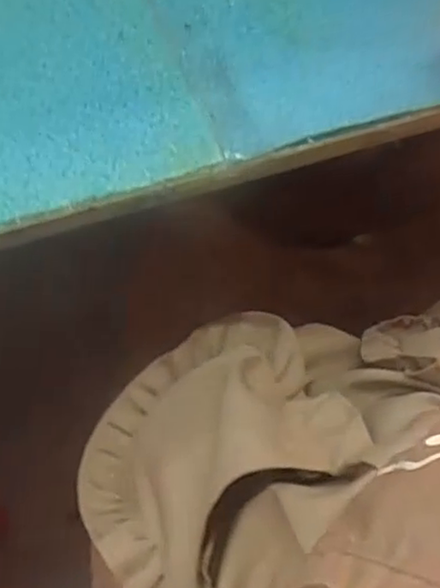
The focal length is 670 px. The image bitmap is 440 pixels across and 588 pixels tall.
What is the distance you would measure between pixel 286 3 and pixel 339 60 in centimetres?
6.0

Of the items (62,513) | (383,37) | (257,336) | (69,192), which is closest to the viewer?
(69,192)

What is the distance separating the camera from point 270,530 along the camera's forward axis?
39.8 cm

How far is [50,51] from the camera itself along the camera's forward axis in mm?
421

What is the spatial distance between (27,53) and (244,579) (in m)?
0.342

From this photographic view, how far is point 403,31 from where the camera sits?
1.426 feet

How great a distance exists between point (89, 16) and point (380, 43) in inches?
7.71

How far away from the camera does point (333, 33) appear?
43.7 cm

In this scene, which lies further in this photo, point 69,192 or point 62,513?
point 62,513

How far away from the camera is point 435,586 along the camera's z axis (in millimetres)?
208

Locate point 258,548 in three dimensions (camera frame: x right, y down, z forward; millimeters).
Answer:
(21, 140, 396)

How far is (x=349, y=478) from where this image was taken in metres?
0.381

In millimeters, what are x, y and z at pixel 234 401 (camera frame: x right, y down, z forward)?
(8, 65, 424)

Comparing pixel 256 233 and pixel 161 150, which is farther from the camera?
pixel 256 233

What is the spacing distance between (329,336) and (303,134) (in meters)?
0.175

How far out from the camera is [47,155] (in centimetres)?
39.3

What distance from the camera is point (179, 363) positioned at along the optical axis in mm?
511

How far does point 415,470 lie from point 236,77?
0.259 m

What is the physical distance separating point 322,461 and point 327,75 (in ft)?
0.772

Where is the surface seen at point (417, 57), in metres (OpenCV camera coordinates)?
(0.129, -0.154, 0.425)

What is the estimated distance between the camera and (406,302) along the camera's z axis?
0.647 metres

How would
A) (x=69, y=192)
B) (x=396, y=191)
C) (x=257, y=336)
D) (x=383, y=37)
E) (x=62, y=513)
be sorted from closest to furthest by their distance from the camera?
1. (x=69, y=192)
2. (x=383, y=37)
3. (x=257, y=336)
4. (x=396, y=191)
5. (x=62, y=513)

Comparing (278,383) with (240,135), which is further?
(278,383)
